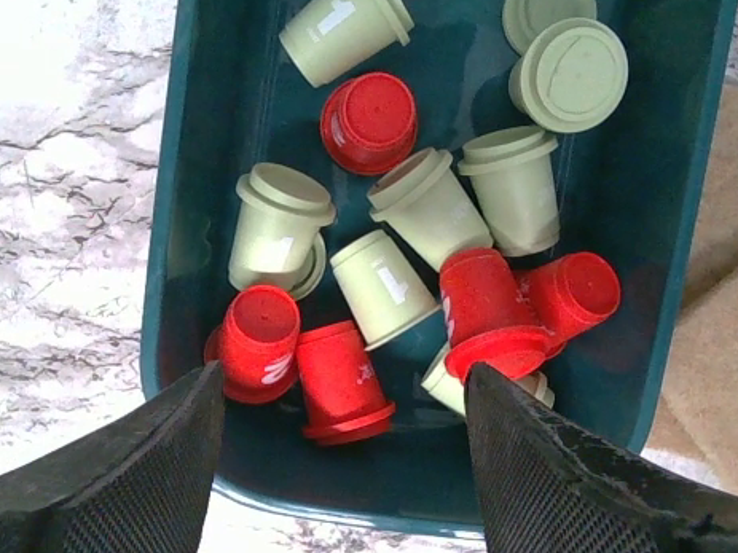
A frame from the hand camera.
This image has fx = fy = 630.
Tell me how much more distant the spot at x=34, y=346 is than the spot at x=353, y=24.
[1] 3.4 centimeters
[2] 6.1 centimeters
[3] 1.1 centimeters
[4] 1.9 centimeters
1
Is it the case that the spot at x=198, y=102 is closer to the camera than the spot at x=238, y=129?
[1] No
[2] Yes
2
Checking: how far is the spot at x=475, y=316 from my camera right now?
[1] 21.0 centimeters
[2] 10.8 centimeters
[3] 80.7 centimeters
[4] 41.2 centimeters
1
